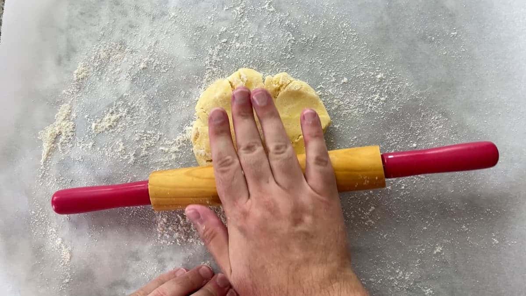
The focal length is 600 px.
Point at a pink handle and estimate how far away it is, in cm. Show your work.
Position in the image: (441, 159)
Edge pixels: (384, 165), (497, 153)
Size in pixels = √((497 − 384)² + (165 − 153)²) = 114 px
True size ≈ 9.1 cm
Distance = focal length × true size / size in pixels = 600 × 9.1 / 114 = 47.9 cm
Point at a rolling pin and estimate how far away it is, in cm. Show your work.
Position in the image: (341, 160)
Edge pixels: (51, 201), (496, 154)
Size in pixels = √((496 − 51)² + (201 − 154)²) = 447 px
True size ≈ 36.9 cm
Distance = focal length × true size / size in pixels = 600 × 36.9 / 447 = 49.5 cm
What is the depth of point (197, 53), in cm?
58.3
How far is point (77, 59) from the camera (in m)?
0.59
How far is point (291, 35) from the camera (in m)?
0.58
